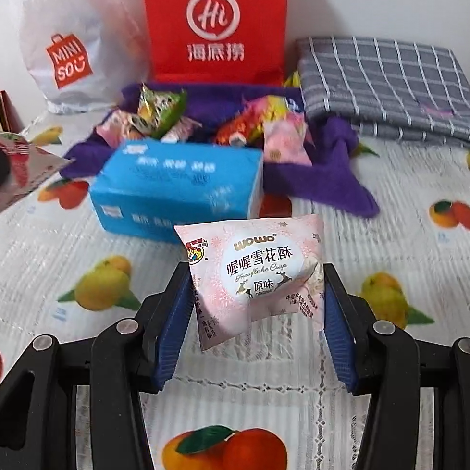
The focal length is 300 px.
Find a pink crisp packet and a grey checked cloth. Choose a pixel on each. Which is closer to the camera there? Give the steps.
Pink crisp packet: pixel (253, 269), depth ≈ 10.2 cm
Grey checked cloth: pixel (395, 89), depth ≈ 43.3 cm
Comparison: 10.2 < 43.3
Closer to the camera: pink crisp packet
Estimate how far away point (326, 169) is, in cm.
29.6
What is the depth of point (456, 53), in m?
0.474
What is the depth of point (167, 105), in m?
0.348
